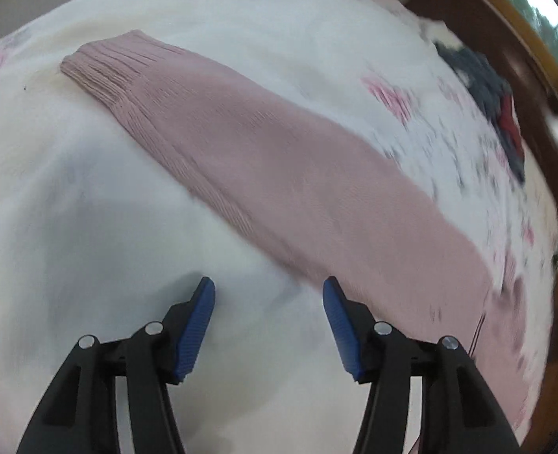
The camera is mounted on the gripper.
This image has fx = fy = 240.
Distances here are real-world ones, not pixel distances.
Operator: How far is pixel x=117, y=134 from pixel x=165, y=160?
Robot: 3.8cm.
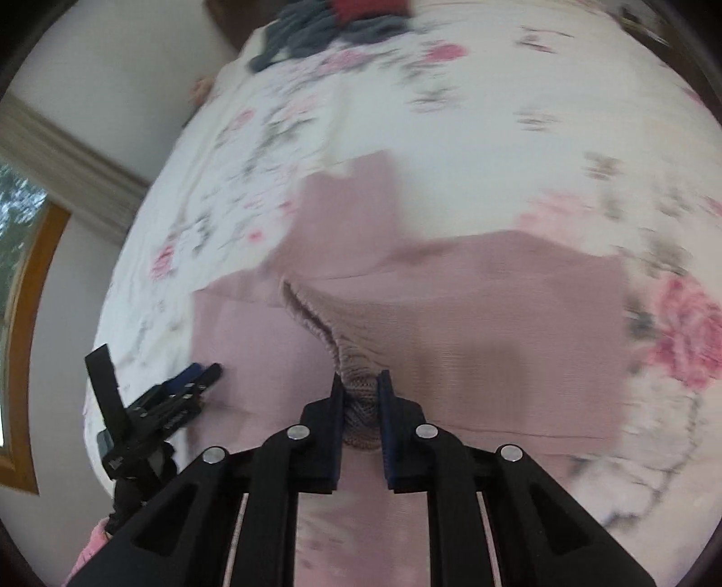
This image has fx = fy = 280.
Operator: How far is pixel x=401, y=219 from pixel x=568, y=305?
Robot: 18.1cm.
